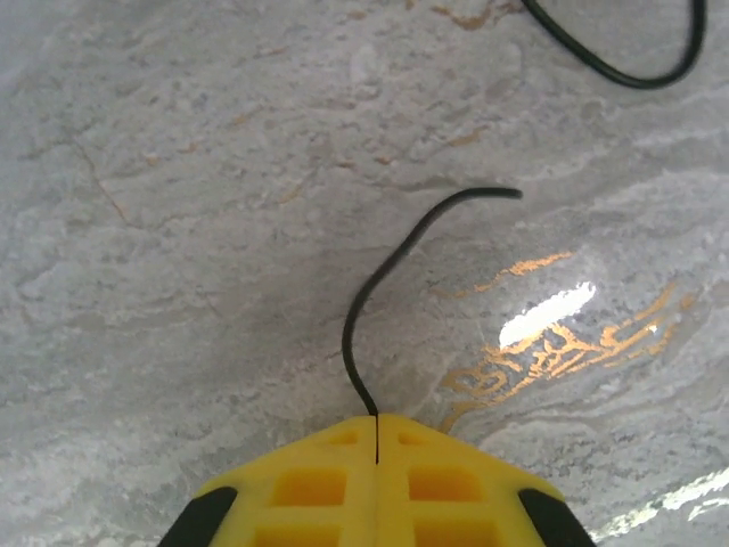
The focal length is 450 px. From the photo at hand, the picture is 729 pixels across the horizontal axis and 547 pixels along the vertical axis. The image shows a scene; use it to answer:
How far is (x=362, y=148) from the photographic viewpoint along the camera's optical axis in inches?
3.31

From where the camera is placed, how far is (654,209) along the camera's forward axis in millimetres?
86

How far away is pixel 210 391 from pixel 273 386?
13mm

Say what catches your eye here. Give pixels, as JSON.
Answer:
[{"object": "thin black cable", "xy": [382, 268]}]

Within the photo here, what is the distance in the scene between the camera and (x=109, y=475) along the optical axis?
96 mm

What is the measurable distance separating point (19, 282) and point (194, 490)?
56mm

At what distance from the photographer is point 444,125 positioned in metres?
0.083

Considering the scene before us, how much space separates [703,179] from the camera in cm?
8.5

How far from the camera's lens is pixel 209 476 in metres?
0.096

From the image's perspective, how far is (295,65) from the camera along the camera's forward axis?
82 mm

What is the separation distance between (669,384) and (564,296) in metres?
0.030

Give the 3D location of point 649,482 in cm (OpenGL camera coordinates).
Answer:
(6.0, -4.5, -9.5)

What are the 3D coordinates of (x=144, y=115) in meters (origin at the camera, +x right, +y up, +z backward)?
(-0.043, 0.030, -0.083)

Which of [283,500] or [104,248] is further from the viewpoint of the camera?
[104,248]

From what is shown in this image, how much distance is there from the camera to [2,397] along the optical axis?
0.306 ft

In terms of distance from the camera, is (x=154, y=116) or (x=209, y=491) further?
(x=154, y=116)
